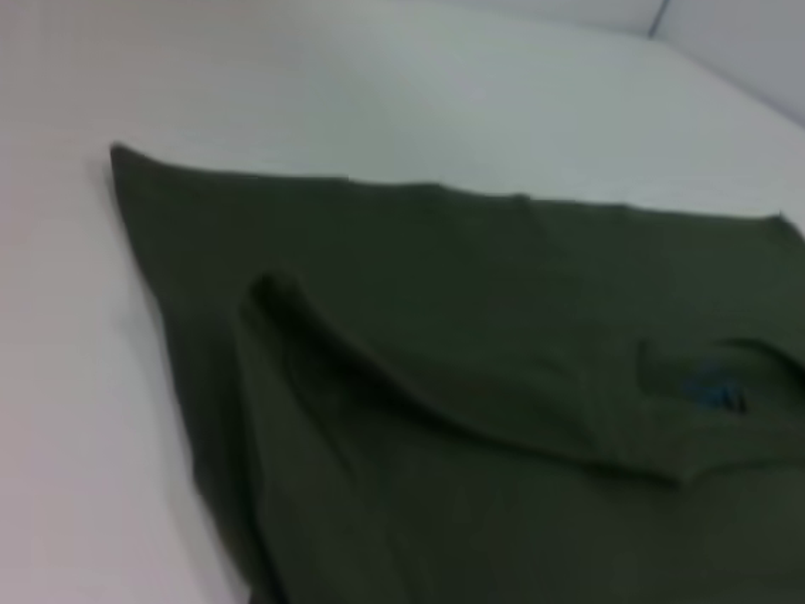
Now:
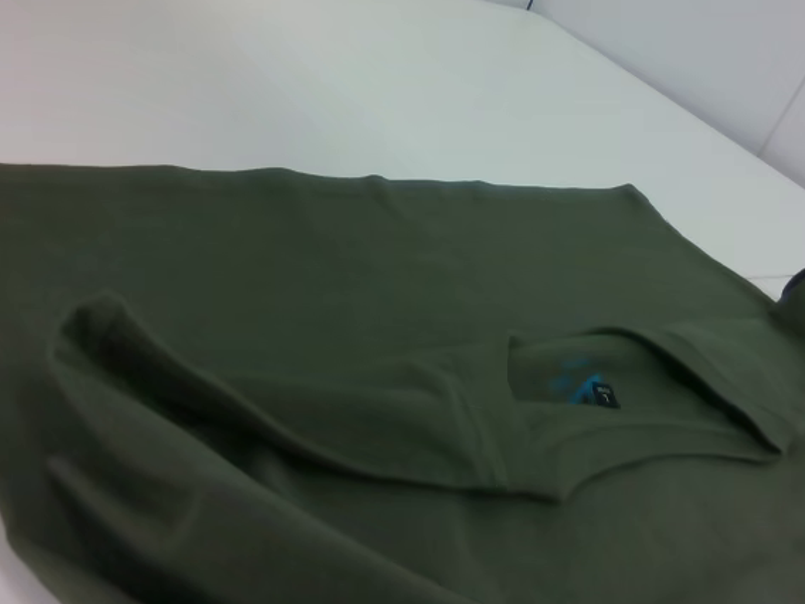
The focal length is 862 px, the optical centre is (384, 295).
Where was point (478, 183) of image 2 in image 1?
[623, 206]
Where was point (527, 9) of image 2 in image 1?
[651, 36]
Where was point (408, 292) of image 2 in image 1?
[561, 302]
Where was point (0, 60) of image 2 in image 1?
[185, 79]
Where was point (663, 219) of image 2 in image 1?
out of view
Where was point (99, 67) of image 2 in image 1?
[268, 87]
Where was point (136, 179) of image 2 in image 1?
[309, 188]
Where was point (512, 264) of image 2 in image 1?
[658, 281]
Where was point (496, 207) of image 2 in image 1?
[639, 227]
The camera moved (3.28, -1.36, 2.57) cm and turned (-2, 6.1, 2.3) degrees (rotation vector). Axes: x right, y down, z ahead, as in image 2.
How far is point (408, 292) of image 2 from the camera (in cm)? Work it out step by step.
Match in image 1: (561, 302)
Lens distortion: small
With the camera's turn undone = (561, 302) rotated by (2, -6.1, -2.3) degrees = (467, 267)
Shift in x = 467 - 408 = 59 px
Pixels from centre = 467 - 384 = 83 px
Depth = (focal length * move right - pixels from centre * move ahead) / shift = (862 * 3.28 - 83 * 2.57) / 59 = (2827.36 - 213.31) / 59 = 2614.05 / 59 = 44.3 cm
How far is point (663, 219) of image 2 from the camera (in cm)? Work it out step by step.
Match in image 1: out of view, so can't triangulate
Depth ~ 67.1 cm
